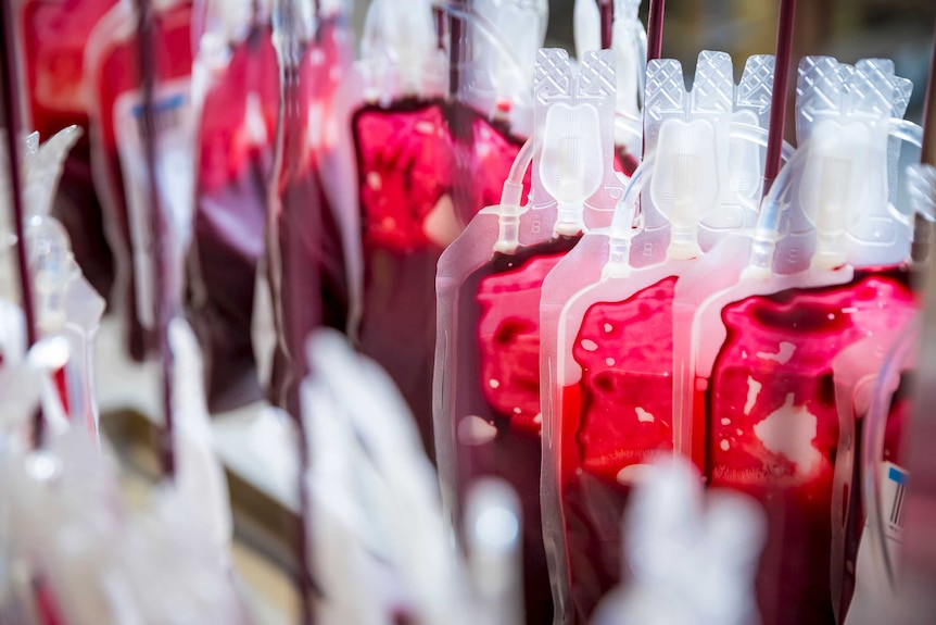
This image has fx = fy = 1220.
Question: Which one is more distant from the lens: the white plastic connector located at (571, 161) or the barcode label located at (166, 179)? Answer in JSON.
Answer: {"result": "barcode label"}

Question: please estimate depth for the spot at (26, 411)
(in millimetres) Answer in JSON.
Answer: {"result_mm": 432}

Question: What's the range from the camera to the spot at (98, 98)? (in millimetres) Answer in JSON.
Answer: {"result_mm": 417}

